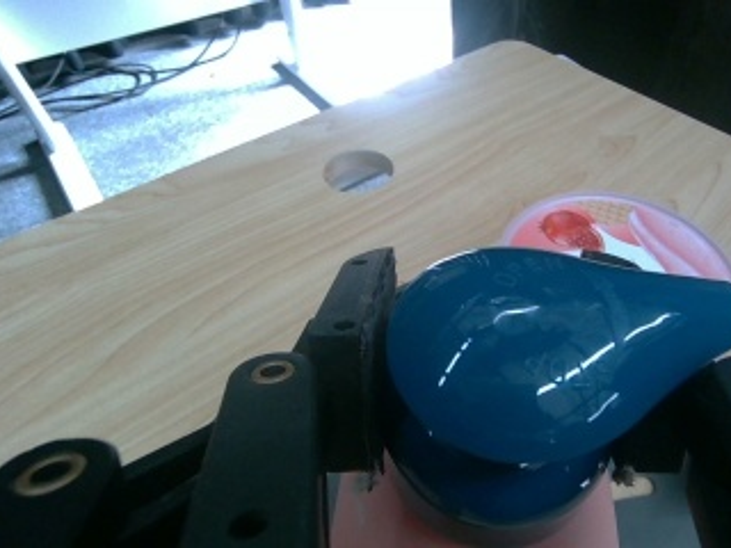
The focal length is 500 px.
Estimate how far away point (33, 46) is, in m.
1.281
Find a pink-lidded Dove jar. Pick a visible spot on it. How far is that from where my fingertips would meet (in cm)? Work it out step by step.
Where the fingertips would meet: pixel (483, 307), depth: about 11.4 cm
Pink-lidded Dove jar: pixel (606, 222), depth: about 21.4 cm
Ahead = object depth - fingertip depth = 21.4 - 11.4 = 10.0 cm
Right of the fingertips: about 6.2 cm
Down from the fingertips: about -3.0 cm
Total distance = sqrt(ahead^2 + right^2 + down^2) = sqrt(10.0^2 + 6.2^2 + (-3.0)^2) = 12.1 cm
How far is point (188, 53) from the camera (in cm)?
176.6
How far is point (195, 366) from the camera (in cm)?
24.8
